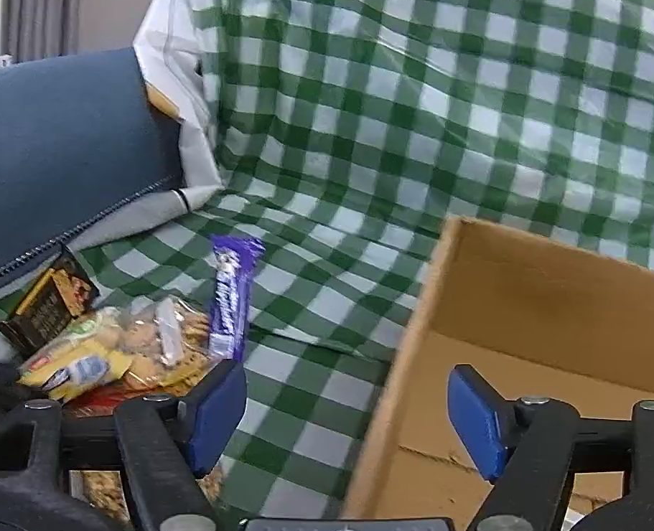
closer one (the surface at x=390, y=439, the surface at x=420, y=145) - the surface at x=390, y=439
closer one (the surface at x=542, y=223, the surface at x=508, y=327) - the surface at x=508, y=327
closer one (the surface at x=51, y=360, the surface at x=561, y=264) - the surface at x=51, y=360
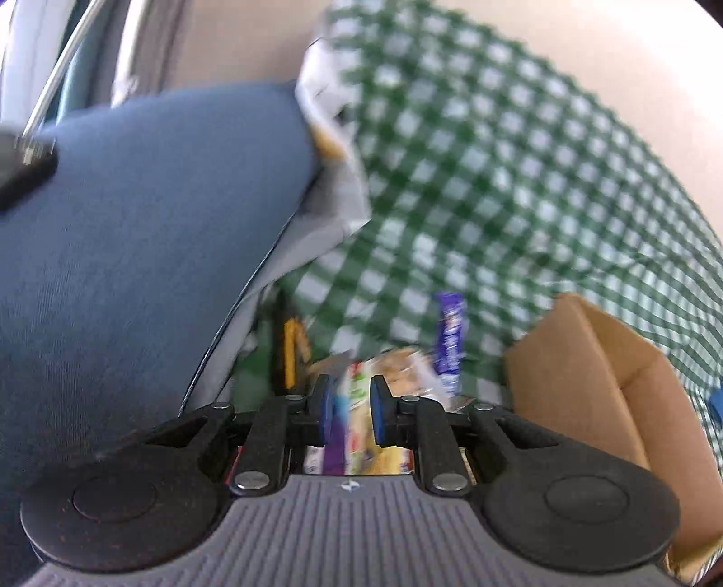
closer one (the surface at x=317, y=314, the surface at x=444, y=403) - the surface at x=444, y=403
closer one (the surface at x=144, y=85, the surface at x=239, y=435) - the surface at x=239, y=435
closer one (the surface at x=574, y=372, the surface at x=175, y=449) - the surface at x=175, y=449
